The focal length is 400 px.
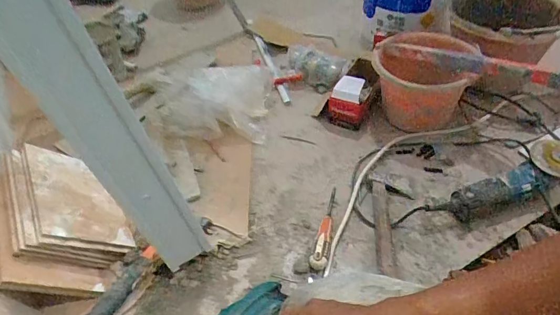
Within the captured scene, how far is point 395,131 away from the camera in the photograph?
0.944 m

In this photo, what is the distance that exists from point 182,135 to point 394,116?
0.496 meters

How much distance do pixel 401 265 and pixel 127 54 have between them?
102.6 cm

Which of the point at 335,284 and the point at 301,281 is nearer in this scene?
the point at 335,284

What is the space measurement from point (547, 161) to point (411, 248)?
0.308m

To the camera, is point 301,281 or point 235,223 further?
point 235,223

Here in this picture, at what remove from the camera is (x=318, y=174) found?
89.4 cm

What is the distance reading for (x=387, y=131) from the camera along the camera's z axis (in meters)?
0.941

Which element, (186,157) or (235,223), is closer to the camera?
(235,223)

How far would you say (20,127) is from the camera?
0.953 metres

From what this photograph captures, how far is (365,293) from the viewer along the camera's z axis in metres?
0.500

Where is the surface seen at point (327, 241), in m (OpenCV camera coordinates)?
(0.087, 0.154, 0.735)

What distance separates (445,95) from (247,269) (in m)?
0.553

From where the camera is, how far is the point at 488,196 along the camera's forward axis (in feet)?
2.511

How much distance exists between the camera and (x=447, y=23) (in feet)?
3.397

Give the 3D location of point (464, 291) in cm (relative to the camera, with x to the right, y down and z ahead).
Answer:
(17.8, 12.9, 39.0)

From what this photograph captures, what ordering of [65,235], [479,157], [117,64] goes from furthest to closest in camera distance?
[117,64] → [479,157] → [65,235]

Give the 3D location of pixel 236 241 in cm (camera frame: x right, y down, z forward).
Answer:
(-8.3, 16.2, 77.2)

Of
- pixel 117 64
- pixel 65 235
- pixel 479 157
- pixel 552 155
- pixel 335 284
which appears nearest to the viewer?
pixel 335 284

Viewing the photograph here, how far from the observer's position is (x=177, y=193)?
0.620m

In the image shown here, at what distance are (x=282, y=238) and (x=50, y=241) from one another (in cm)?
40.0

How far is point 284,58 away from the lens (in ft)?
3.700

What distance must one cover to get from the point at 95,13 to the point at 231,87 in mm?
543
